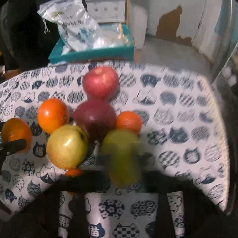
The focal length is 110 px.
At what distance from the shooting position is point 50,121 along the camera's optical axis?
161 millimetres

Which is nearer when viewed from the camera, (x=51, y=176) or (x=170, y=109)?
(x=51, y=176)

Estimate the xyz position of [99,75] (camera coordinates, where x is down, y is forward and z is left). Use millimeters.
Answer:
(-76, 184, 34)

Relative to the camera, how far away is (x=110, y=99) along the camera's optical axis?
21.9 centimetres

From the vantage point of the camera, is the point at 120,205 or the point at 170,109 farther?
the point at 170,109

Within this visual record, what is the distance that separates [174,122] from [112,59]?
332 mm

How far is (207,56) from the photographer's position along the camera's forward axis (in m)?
0.956

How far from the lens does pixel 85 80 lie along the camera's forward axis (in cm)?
18.8

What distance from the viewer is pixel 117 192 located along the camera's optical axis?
0.157 m

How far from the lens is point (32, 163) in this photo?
0.557 ft

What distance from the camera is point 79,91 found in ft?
0.806

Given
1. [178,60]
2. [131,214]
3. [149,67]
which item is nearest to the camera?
[131,214]

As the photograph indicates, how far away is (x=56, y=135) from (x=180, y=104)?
0.814 ft

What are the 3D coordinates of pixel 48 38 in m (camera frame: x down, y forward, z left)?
(-0.411, 0.382, 0.364)

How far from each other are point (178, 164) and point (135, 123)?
11.0cm

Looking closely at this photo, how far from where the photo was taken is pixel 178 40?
1123 millimetres

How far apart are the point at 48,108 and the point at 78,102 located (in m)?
0.081
